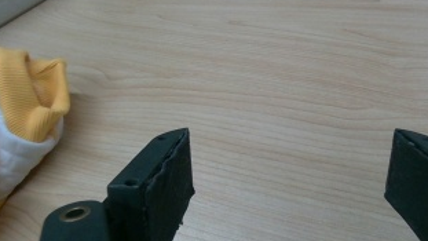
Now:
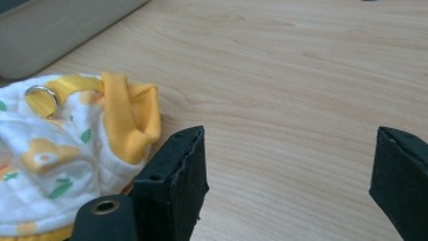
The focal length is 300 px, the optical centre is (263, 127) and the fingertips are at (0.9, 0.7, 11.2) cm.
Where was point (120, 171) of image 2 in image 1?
[21, 151]
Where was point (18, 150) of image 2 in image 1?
out of view
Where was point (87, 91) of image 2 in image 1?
out of view
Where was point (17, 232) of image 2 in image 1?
out of view
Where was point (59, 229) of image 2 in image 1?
out of view
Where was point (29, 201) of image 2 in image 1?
out of view
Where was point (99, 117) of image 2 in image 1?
out of view
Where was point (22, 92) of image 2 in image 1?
out of view
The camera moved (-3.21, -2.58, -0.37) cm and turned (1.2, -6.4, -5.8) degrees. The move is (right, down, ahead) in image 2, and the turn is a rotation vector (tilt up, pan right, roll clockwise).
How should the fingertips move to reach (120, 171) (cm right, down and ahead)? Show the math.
Match in image 1: (21, 151)
Lens distortion: small
With the camera's turn undone = (21, 151) rotated by (-1.2, 6.4, 5.8) degrees = (70, 134)
Parallax in x = 70 − 120 = -50 px
Pixels from centre = 70 − 263 = -193 px
Depth = (focal length × move right − pixels from centre × move ahead) ÷ parallax = (300 × (-3.21) − (-193) × (-0.37)) ÷ (-50) = (-963 − 71.41) ÷ (-50) = -1034.41 ÷ (-50) = 20.7 cm
Right of the camera = (x − centre x) × depth ÷ focal length = (120 − 263) × 20.7 ÷ 300 = -9.9 cm
Down from the camera = (y − centre y) × depth ÷ focal length = (171 − 127) × 20.7 ÷ 300 = 3.0 cm
From the fingertips = (right, down, depth) − fingertips = (-9.9, 3.0, 20.7) − (0.9, 0.7, 11.2) = (-10.8, 2.3, 9.5) cm
Between the fingers? no
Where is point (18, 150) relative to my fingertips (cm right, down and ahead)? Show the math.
Match in image 1: out of view, so can't triangulate
Depth by eye ≈ 17.0 cm
Right of the camera = (x − centre x) × depth ÷ focal length = (18 − 263) × 17.0 ÷ 300 = -13.9 cm
Down from the camera = (y − centre y) × depth ÷ focal length = (150 − 127) × 17.0 ÷ 300 = 1.3 cm
From the fingertips = (right, down, depth) − fingertips = (-13.9, 1.3, 17.0) − (0.9, 0.7, 11.2) = (-14.8, 0.6, 5.8) cm
Between the fingers? no
